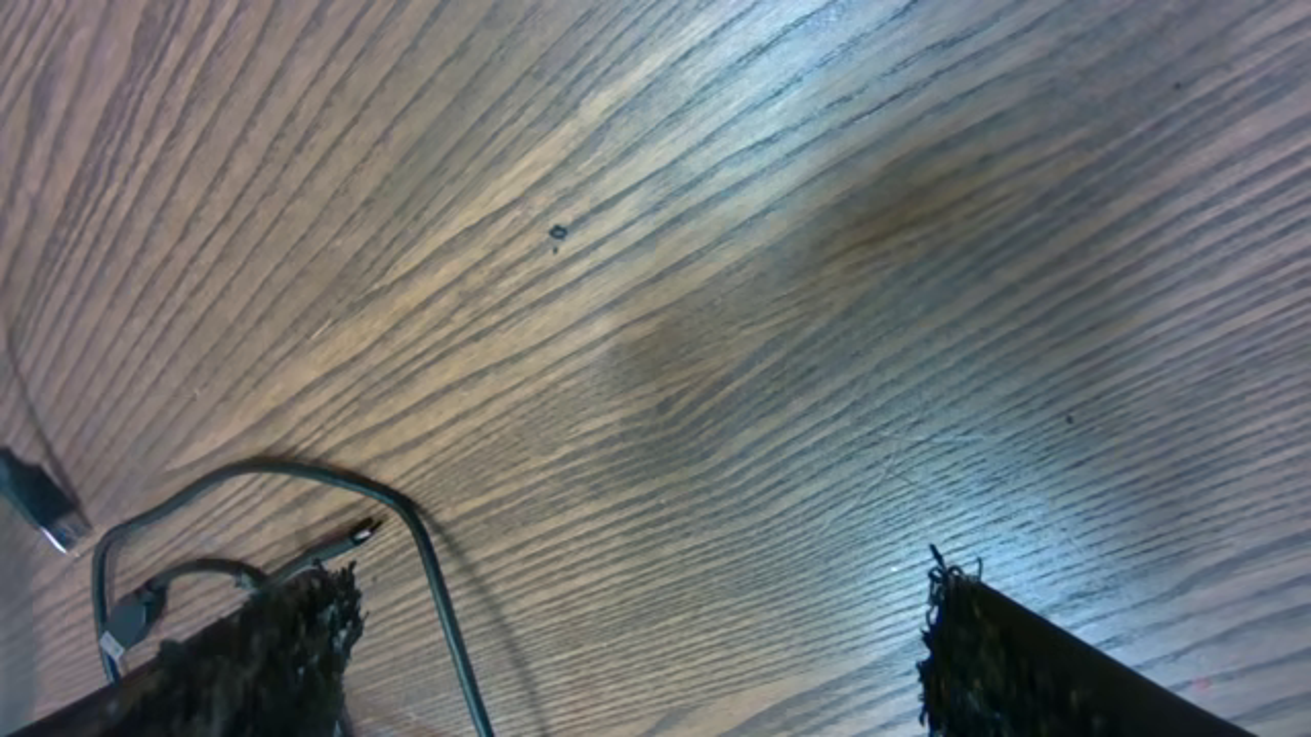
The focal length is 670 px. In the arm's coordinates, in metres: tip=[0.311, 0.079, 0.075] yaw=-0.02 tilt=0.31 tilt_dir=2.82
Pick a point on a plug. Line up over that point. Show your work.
Plug: at (70, 525)
Where the gripper would land: (746, 397)
Gap right in the image ≈ -0.293 m
Gap up in the image ≈ -0.098 m
Image right, in the arm's axes = (cos(yaw), sin(yaw)) = (cos(-0.02), sin(-0.02)) = (1.000, -0.020)
Image up, in the arm's axes = (-sin(yaw), cos(yaw)) = (0.020, 1.000)
Move = gap right × image right + gap up × image up = -0.293 × (1.000, -0.020) + (-0.098) × (0.020, 1.000) = (-0.295, -0.092) m
Target = tip + move = (0.311, 0.079) + (-0.295, -0.092) = (0.016, -0.013) m
Length of the move = √((-0.295)² + (-0.092)²) = 0.309 m
Lined up already (within 0.02 m)? 0.309 ≥ 0.02, so no
